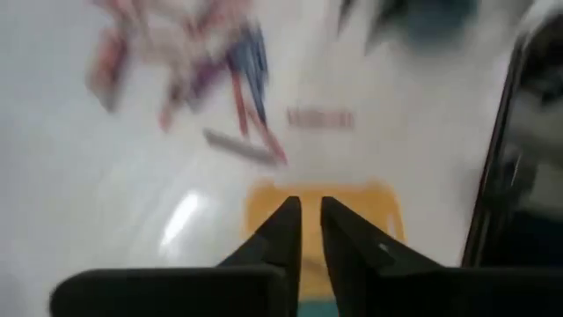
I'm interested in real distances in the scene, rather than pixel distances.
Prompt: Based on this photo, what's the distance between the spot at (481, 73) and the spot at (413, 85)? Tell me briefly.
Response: Around 11 cm.

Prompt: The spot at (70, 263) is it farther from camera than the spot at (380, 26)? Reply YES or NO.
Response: NO

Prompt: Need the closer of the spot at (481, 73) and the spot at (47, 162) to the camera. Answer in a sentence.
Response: The spot at (47, 162) is closest.

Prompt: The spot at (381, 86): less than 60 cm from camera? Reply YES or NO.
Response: YES

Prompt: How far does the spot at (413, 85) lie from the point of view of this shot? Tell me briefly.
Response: Roughly 43 cm.

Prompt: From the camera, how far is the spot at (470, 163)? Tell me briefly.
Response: About 40 cm from the camera.

